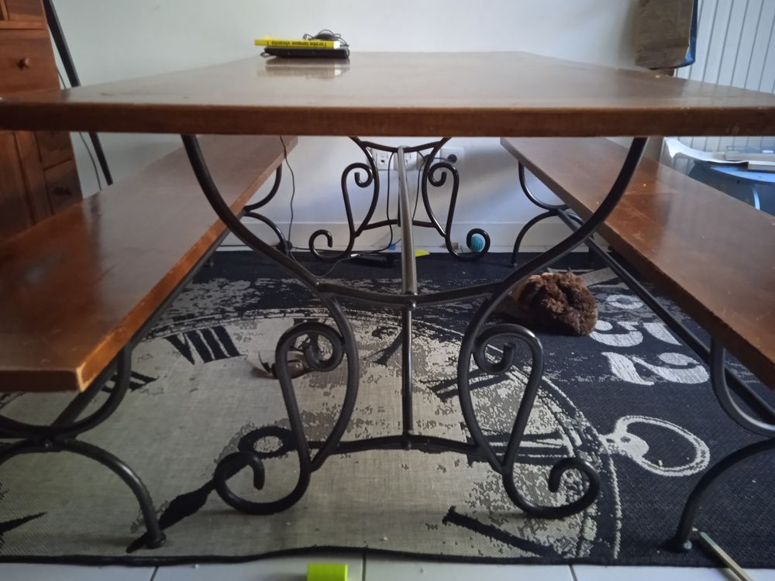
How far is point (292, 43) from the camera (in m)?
1.898
